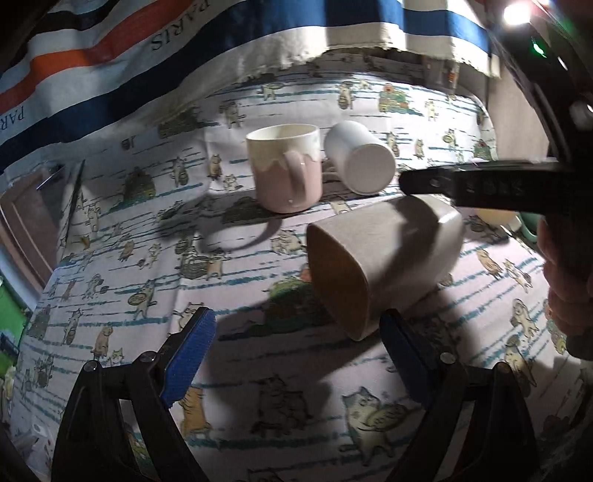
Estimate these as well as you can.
Question: How far apart are the white cup at <361, 163> and point <406, 225> in real space, point to point?
Answer: 6 inches.

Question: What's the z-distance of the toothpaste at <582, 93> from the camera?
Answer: Not in this picture.

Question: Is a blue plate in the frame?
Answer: Nope.

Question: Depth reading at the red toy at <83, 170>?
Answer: Not visible.

Question: So how far away from us is the beige cup at <386, 255> in this picture?
Answer: 4 inches.

Question: Let me check the distance from point <312, 388> to point <220, 400>.
Answer: 2 inches.

Question: Between point <206, 434> and point <136, 109>, how far is it?
Answer: 15 inches.

